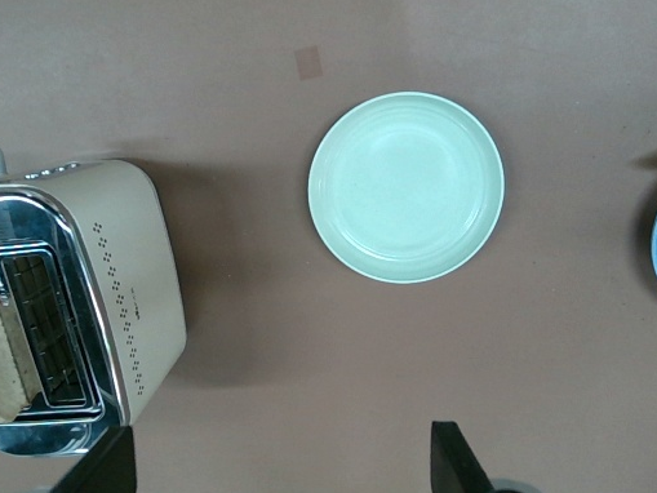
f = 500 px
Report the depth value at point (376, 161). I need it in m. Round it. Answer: 0.53 m.
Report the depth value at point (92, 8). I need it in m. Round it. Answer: 0.50 m.
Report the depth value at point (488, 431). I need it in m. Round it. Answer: 0.63 m.
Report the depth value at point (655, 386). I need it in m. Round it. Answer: 0.59 m.
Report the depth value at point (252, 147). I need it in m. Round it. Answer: 0.54 m.
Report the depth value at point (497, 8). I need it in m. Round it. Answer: 0.48 m.
